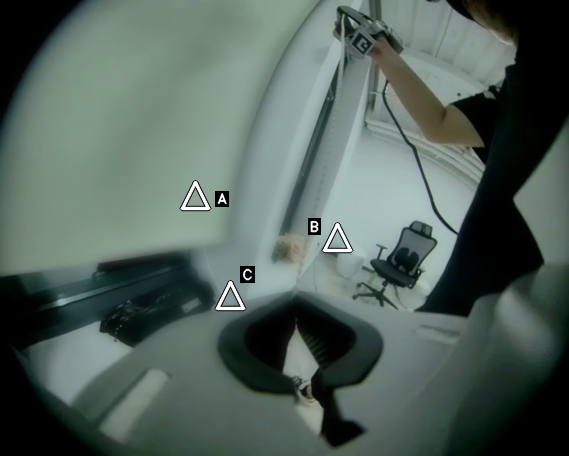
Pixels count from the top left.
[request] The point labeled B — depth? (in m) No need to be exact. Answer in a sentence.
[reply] The point labeled B is at a depth of 2.4 m.
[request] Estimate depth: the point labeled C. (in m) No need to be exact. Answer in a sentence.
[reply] Relative to the camera, the point labeled C sits at a depth of 0.4 m.
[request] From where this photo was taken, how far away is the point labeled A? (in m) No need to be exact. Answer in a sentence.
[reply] Measured from the camera, the point labeled A is 0.3 m away.
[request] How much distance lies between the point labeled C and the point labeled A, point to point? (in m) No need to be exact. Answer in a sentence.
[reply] The Euclidean distance from the point labeled C to the point labeled A measures 0.4 m.
